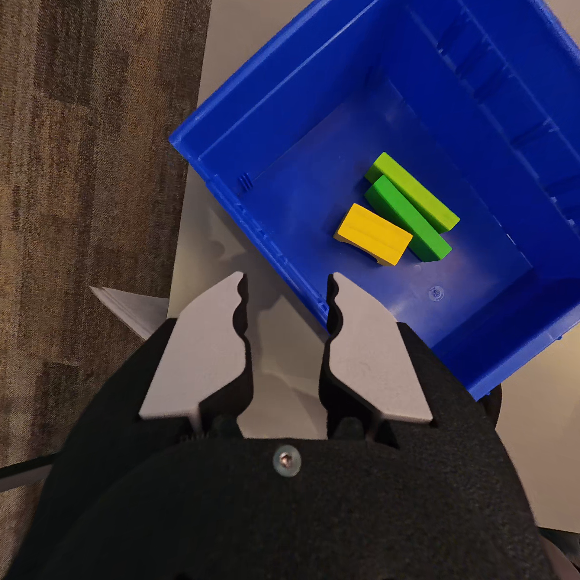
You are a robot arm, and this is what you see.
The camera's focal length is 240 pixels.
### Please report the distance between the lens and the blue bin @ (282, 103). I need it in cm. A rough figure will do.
18

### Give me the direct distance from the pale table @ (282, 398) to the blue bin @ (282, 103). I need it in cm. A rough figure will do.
28

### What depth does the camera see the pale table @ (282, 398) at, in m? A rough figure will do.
0.27

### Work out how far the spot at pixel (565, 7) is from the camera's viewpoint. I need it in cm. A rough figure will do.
23

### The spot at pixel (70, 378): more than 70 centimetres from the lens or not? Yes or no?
Yes

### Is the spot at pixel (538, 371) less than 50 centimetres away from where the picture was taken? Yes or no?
Yes

